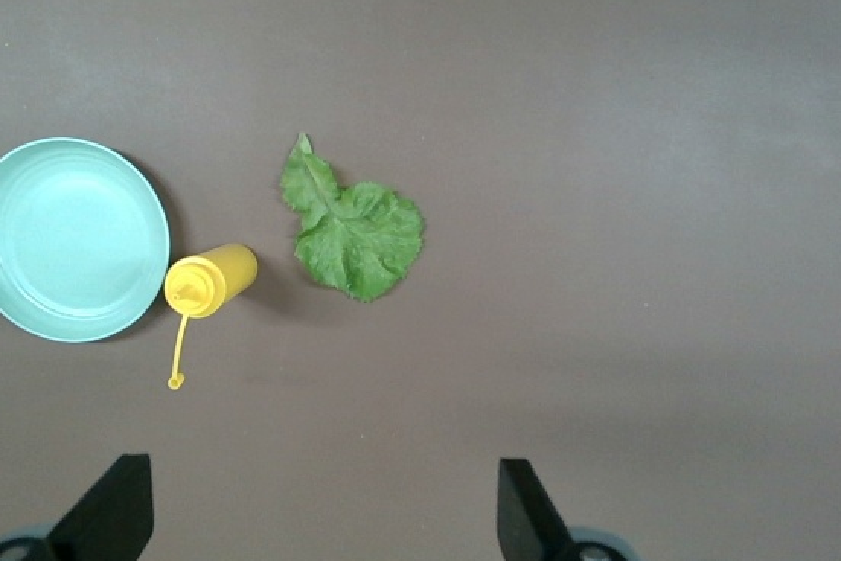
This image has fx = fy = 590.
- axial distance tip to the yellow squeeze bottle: 28cm
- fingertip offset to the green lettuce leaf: 1cm right / 3cm up / 41cm forward
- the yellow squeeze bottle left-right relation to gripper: left
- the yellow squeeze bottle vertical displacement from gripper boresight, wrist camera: 1cm up
